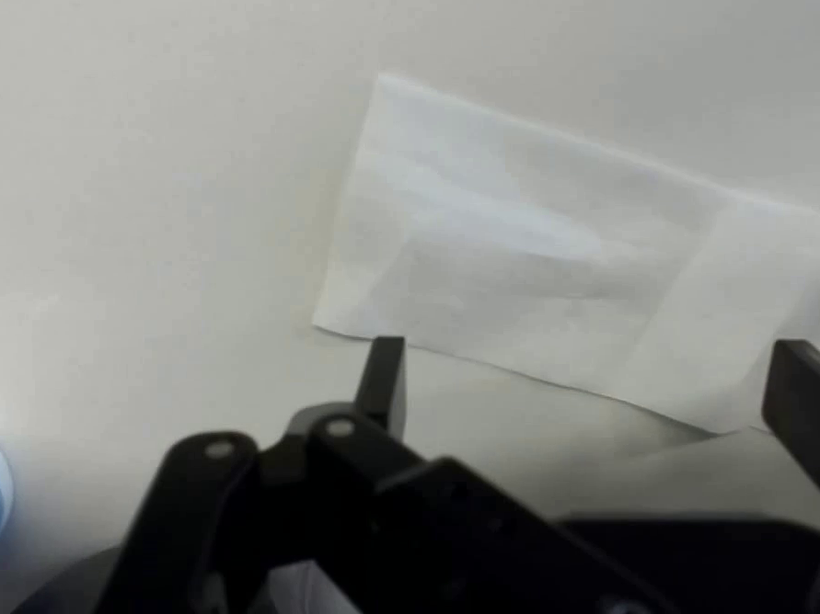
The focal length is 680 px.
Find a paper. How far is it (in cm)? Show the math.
Location: (556, 261)
Edges: (607, 394), (674, 171)
Apparent size = √((674 - 607)² + (394 - 171)²) = 233 px
Physical size ≈ 8.1 cm
Distance = focal length · physical size / apparent size = 680 · 8.1 / 233 = 23.6 cm
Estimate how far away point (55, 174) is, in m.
0.199
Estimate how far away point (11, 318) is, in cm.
20.4
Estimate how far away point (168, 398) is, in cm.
21.6
